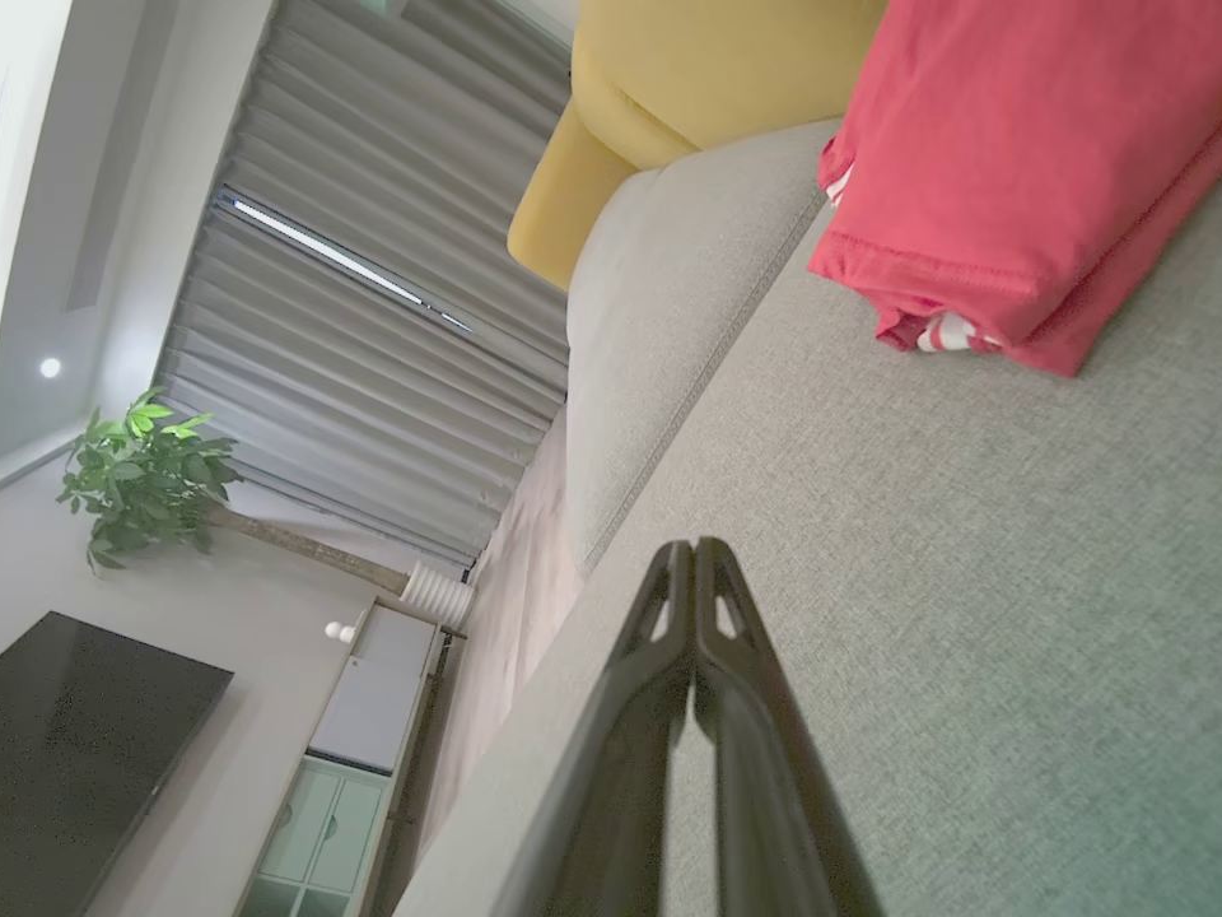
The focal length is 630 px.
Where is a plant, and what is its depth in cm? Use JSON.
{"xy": [152, 473], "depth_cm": 280.4}
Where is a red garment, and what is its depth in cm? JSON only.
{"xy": [1057, 116], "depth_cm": 16.3}
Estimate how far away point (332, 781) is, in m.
2.183
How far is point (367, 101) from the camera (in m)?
2.988
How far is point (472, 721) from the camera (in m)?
2.301
